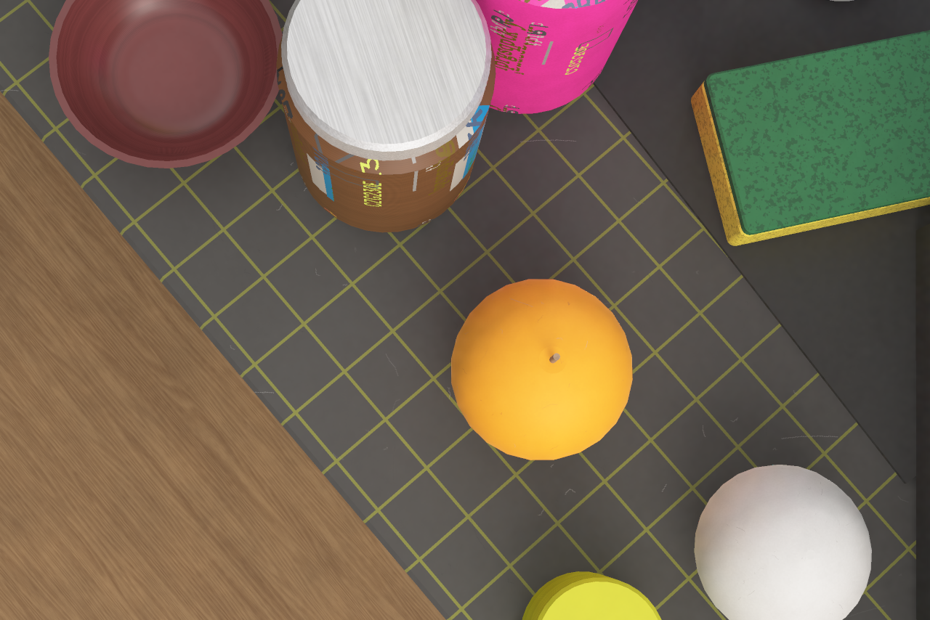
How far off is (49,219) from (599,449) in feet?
2.626

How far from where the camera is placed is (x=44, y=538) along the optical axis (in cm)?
112.0

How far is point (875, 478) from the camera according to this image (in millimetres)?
523

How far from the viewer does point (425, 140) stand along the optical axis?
1.345 feet

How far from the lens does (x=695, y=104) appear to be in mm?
532

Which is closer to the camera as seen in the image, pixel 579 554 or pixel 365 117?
pixel 365 117

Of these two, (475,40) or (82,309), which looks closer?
(475,40)

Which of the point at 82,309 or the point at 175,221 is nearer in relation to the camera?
the point at 175,221

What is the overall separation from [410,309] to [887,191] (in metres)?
0.203

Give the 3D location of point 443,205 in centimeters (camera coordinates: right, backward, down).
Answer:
(-0.9, -50.7, -4.3)

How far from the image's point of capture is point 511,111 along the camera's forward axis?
526mm

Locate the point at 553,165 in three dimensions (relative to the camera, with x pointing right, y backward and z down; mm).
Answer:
(38, -534, -62)

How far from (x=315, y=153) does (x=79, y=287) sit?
0.788m

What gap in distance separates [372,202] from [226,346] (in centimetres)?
9.5

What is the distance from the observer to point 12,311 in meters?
1.150

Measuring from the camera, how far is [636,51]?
0.542 metres

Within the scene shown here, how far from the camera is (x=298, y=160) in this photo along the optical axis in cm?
48.4

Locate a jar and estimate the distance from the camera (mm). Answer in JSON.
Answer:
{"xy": [386, 104], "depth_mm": 410}
